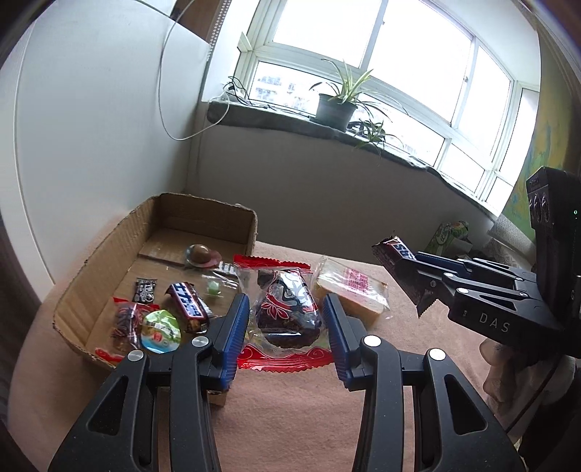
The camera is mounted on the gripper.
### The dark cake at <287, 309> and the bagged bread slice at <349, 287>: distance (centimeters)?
about 18.9 centimeters

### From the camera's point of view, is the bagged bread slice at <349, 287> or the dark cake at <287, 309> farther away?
the bagged bread slice

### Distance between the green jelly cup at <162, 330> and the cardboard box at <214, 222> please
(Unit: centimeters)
about 19.8 centimeters

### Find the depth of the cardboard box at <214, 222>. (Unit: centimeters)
about 33.5 centimeters

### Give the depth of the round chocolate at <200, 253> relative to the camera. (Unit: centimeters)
about 28.4 centimeters

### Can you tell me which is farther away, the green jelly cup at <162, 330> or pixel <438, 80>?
pixel <438, 80>

